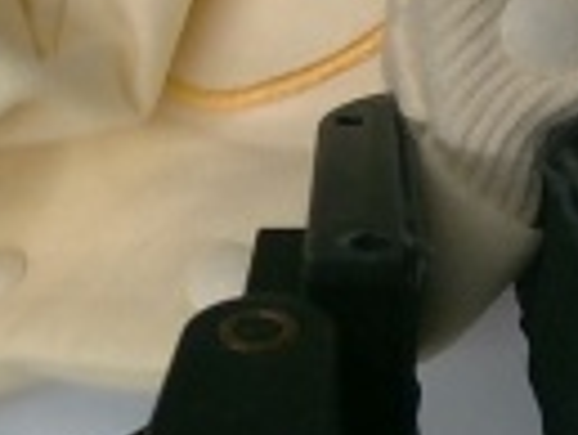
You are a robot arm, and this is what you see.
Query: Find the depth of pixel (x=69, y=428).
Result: It's about 0.188 meters away.
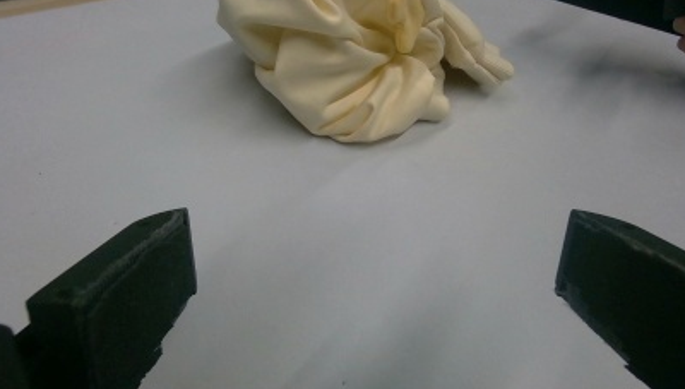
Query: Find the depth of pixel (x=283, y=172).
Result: It's about 0.212 meters away.
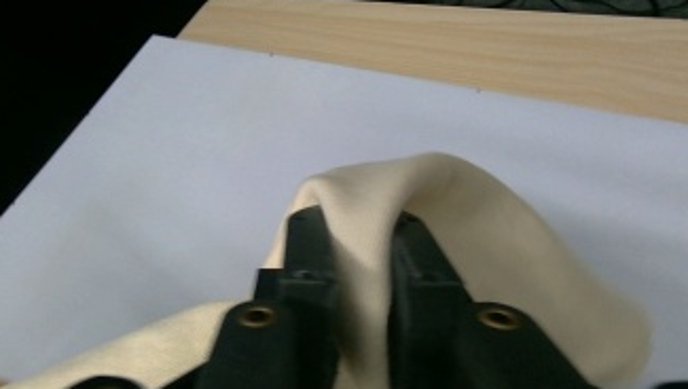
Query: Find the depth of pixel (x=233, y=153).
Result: It's about 0.373 meters away.
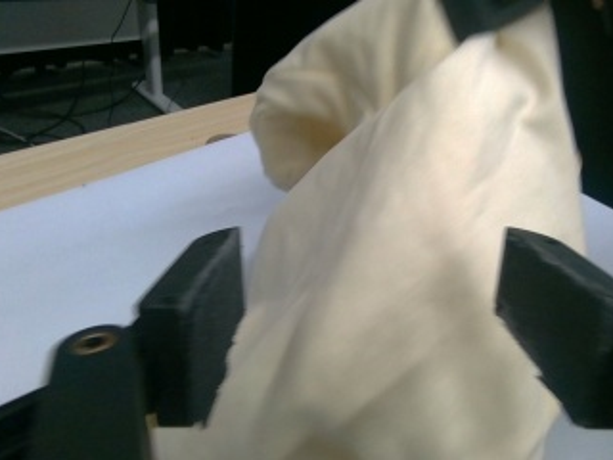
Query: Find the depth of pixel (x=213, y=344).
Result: It's about 0.076 meters away.
